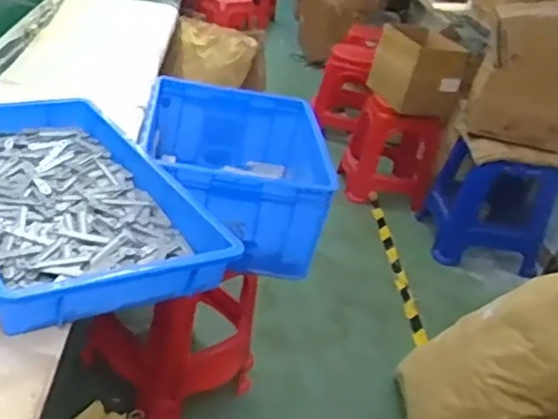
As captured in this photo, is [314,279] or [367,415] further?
[314,279]

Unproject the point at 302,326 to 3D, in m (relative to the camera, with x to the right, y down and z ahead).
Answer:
(0.068, 0.356, 2.082)

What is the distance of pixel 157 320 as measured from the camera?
169.5 cm

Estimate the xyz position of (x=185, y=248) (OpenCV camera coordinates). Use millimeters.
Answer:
(-150, 62, 1071)

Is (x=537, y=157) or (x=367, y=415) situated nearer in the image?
(x=367, y=415)

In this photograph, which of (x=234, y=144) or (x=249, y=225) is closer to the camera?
(x=249, y=225)

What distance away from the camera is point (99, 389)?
1666 millimetres

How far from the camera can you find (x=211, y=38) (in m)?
2.696

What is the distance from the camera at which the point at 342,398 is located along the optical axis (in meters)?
1.921

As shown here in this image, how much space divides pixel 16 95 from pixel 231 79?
141.7 centimetres

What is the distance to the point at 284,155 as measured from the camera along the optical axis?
6.293 feet

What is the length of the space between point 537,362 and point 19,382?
48.63 inches

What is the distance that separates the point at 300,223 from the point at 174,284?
0.545 metres

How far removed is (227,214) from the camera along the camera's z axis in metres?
1.373

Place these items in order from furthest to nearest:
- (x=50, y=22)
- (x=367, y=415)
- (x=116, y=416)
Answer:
(x=50, y=22) → (x=367, y=415) → (x=116, y=416)

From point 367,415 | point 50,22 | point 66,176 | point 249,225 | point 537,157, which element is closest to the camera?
point 66,176

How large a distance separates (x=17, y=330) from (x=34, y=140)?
50.1 centimetres

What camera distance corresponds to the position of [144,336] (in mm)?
1678

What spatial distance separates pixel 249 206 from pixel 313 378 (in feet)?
2.530

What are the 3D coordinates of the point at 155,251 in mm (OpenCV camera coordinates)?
(-188, 64, 1011)

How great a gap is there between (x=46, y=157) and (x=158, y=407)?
816 millimetres

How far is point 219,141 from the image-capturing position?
6.154 feet

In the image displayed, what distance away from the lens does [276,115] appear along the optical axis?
70.69 inches
